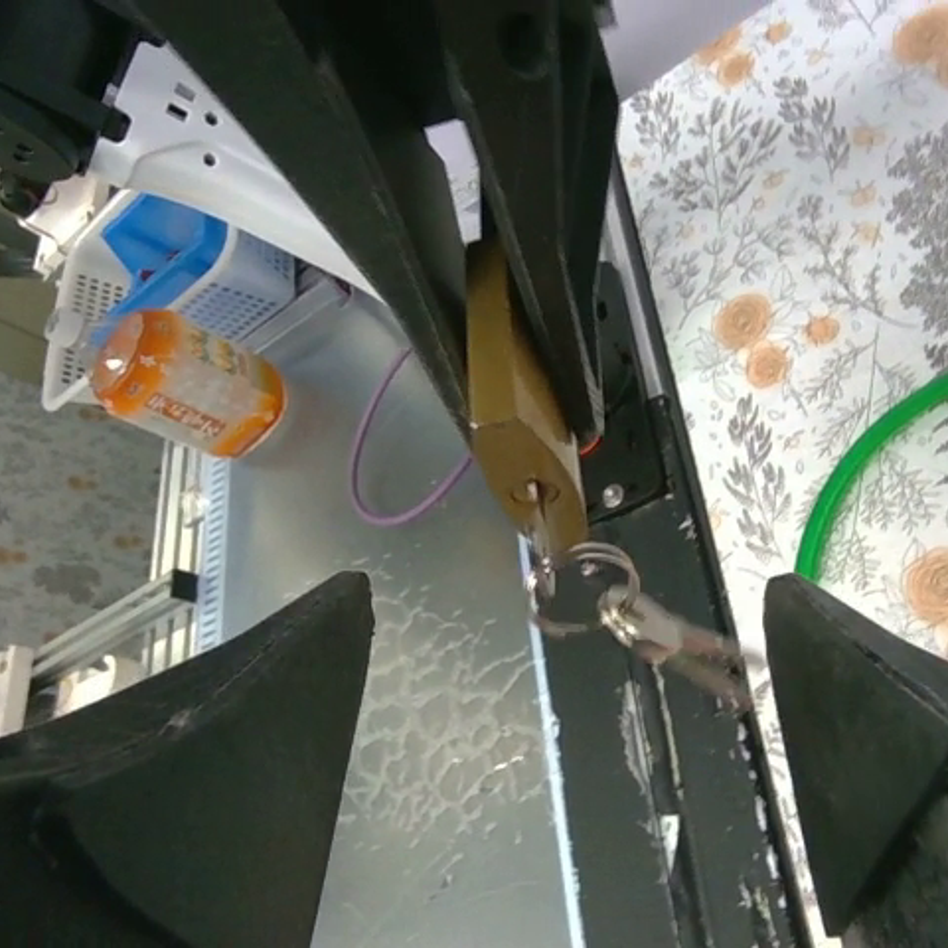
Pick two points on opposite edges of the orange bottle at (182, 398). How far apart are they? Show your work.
True size ≈ 10.2 cm
Edge pixels: (164, 436), (214, 336)
Size in pixels = √((214 - 164)² + (436 - 336)²) = 112 px
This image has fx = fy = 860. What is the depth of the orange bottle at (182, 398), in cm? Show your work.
Depth = focal length · true size / size in pixels = 860 · 10.2 / 112 = 78.3 cm
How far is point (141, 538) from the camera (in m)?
2.205
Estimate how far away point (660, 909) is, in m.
0.451
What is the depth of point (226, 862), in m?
0.088
